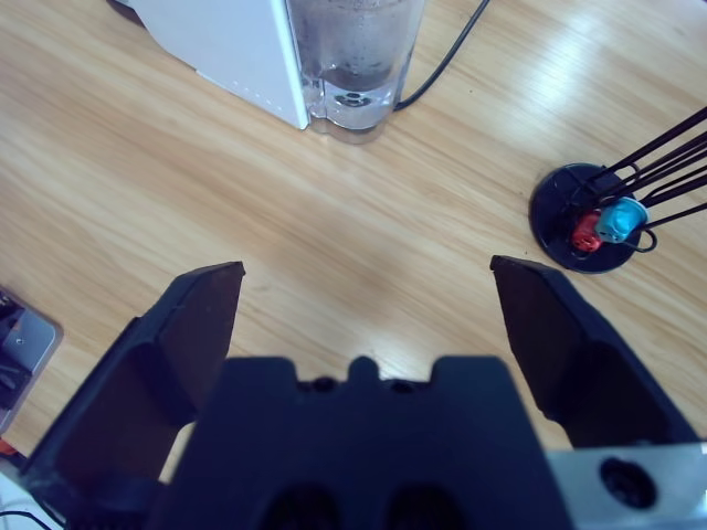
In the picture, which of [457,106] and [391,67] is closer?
[391,67]

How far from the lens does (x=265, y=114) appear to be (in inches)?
12.76

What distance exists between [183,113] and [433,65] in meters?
0.257

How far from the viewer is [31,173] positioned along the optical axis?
0.998 ft

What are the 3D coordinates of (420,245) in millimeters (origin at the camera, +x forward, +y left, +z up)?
(312, -55, 34)

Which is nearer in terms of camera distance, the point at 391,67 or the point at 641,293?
the point at 391,67

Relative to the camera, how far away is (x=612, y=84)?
1.140 ft

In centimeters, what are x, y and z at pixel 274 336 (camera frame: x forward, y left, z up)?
(29.3, 7.9, -5.0)

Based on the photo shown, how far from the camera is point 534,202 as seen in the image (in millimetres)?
320

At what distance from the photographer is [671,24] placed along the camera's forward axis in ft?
1.192

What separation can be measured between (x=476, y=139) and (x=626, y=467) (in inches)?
13.38

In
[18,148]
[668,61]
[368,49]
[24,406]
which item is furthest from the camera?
[668,61]

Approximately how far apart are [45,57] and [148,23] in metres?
0.138

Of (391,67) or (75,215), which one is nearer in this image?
(391,67)

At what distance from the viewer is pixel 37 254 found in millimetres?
294

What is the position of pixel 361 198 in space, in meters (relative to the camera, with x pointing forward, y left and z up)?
(0.316, 0.001, 0.080)

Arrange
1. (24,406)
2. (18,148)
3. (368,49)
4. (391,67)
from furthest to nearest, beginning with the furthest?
1. (18,148)
2. (24,406)
3. (391,67)
4. (368,49)

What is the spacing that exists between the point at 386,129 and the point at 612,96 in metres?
0.250

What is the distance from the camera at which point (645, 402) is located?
6.0 centimetres

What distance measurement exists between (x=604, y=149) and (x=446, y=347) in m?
0.265

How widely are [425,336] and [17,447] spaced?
370 millimetres

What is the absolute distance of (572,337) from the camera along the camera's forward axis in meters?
0.075

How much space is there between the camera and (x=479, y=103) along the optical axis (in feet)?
1.105
